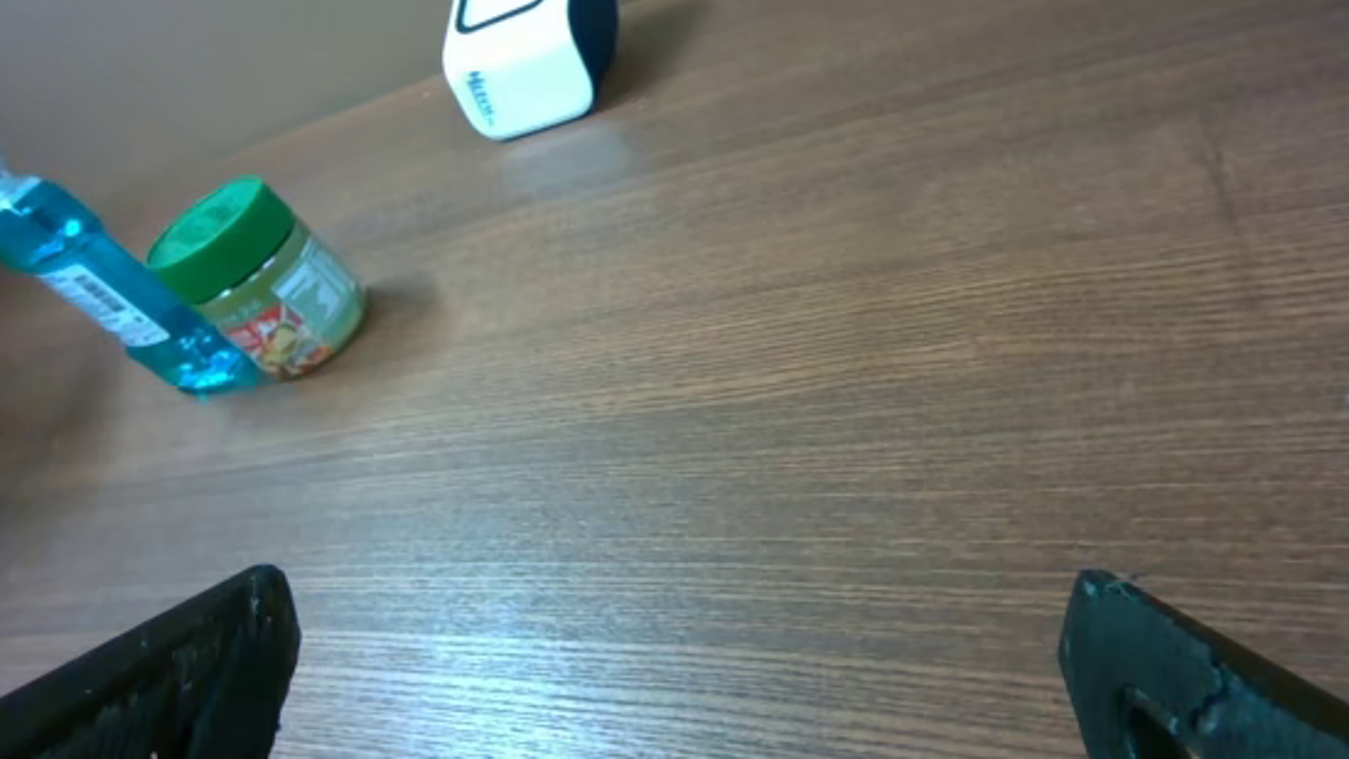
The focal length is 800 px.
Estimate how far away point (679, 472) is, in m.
0.26
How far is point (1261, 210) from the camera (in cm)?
23.6
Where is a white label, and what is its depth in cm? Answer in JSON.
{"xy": [74, 281], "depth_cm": 38.4}
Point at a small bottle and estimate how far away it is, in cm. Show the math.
Location: (30, 222)
Endpoints: (55, 290), (102, 226)
Apparent size = sqrt((102 - 55)^2 + (290 - 226)^2) = 79 px
Actual size: about 3.9 cm
Depth = focal length * actual size / apparent size = 800 * 3.9 / 79 = 39.5 cm
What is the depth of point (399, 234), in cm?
47.3
